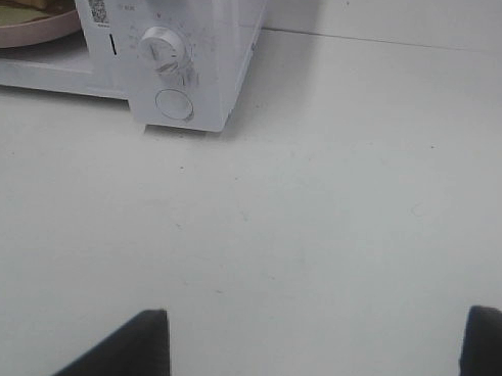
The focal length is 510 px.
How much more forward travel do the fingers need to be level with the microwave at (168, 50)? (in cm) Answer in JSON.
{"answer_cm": 36.1}
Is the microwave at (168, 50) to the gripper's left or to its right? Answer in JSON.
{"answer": "left"}
